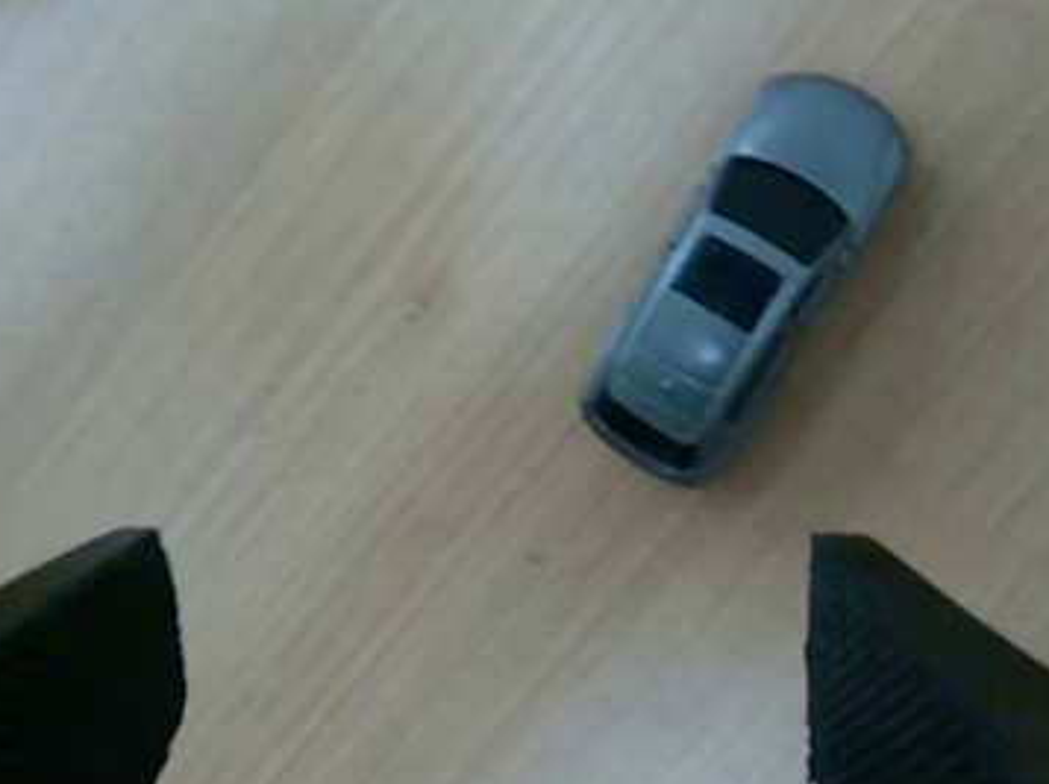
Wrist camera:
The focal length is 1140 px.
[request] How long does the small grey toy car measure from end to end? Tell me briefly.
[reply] At its longest, the small grey toy car measures roughly 67 mm.
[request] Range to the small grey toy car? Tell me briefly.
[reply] The camera sees the small grey toy car at a depth of 167 mm.
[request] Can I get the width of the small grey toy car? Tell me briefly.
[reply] For the small grey toy car, the width is 24 mm.
